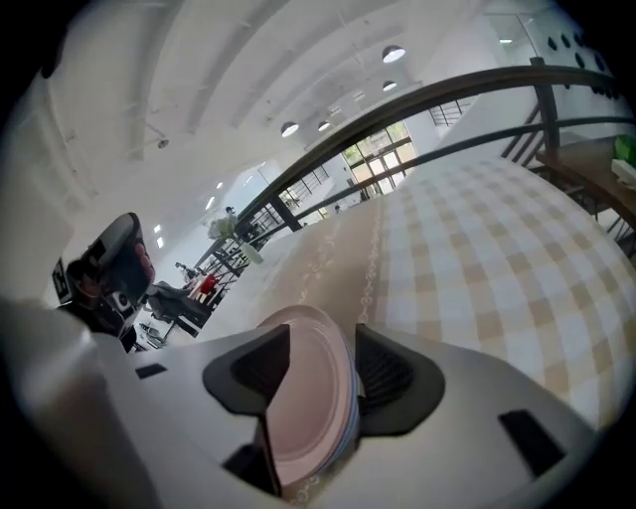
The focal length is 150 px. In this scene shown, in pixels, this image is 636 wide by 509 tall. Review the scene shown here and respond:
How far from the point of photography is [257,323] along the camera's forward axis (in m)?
0.36

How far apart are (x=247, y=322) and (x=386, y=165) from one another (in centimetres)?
892.9

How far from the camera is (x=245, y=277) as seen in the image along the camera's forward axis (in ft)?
2.29

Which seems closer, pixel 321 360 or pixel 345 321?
pixel 321 360

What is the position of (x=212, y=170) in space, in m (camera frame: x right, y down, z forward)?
(-2.755, -2.099, 3.033)

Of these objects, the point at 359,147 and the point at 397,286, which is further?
the point at 359,147

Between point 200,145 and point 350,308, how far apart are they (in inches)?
191.62

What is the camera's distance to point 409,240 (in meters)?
0.27

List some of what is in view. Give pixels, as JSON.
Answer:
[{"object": "pink plate", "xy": [308, 398]}]

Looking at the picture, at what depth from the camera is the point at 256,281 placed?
57.5 centimetres

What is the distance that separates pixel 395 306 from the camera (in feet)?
0.66

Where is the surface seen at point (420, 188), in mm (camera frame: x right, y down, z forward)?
(300, -196, 383)

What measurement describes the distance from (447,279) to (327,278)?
0.23 meters

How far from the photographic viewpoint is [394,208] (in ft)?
1.29

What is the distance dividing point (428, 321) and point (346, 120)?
307.96 inches

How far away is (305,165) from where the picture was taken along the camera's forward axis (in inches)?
24.16

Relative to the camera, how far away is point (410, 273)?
8.72 inches
